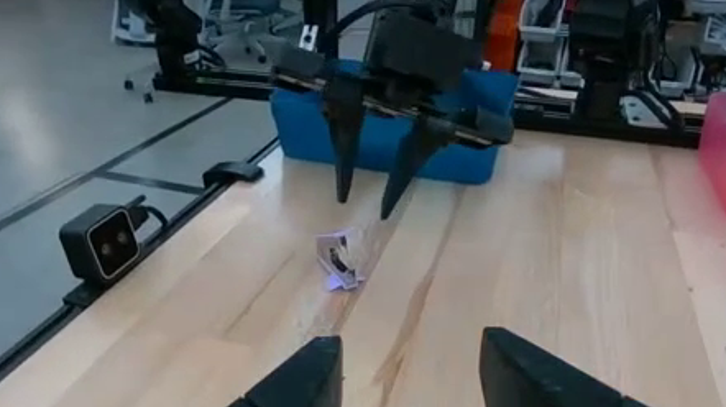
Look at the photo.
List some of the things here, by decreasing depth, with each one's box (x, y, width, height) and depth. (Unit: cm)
1. black device: [202, 161, 62, 28]; 56.3 cm
2. black device: [59, 195, 109, 92]; 39.1 cm

